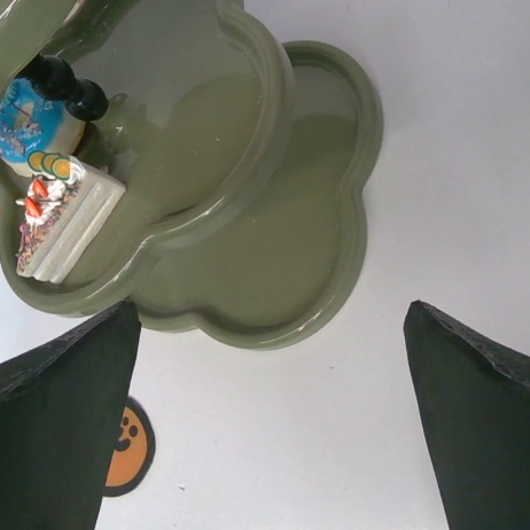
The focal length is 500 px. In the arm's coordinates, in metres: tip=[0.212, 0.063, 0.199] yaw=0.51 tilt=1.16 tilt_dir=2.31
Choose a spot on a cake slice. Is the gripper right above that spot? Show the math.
Cake slice: at (71, 197)
Where the gripper would land: (412, 338)
Gap right in the image: about -0.148 m
Gap up in the image: about 0.072 m
Image right, in the arm's axes = (cos(yaw), sin(yaw)) = (cos(0.51), sin(0.51)) = (0.873, 0.488)
Image up, in the arm's axes = (-sin(yaw), cos(yaw)) = (-0.488, 0.873)
Move = gap right * image right + gap up * image up = -0.148 * (0.873, 0.488) + 0.072 * (-0.488, 0.873) = (-0.164, -0.009) m
Goal = tip + move = (0.212, 0.063) + (-0.164, -0.009) = (0.048, 0.054) m
Length of the move = sqrt((-0.164)^2 + (-0.009)^2) = 0.164 m
Lined up (within 0.02 m)? 0.164 >= 0.02, so no
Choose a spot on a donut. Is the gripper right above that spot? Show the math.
Donut: at (34, 127)
Where the gripper would land: (412, 338)
Gap right in the image: about -0.184 m
Gap up in the image: about 0.122 m
Image right, in the arm's axes = (cos(yaw), sin(yaw)) = (cos(0.51), sin(0.51)) = (0.873, 0.488)
Image up, in the arm's axes = (-sin(yaw), cos(yaw)) = (-0.488, 0.873)
Move = gap right * image right + gap up * image up = -0.184 * (0.873, 0.488) + 0.122 * (-0.488, 0.873) = (-0.220, 0.017) m
Goal = tip + move = (0.212, 0.063) + (-0.220, 0.017) = (-0.008, 0.080) m
Length of the move = sqrt((-0.220)^2 + 0.017^2) = 0.221 m
Lined up (within 0.02 m)? 0.221 >= 0.02, so no
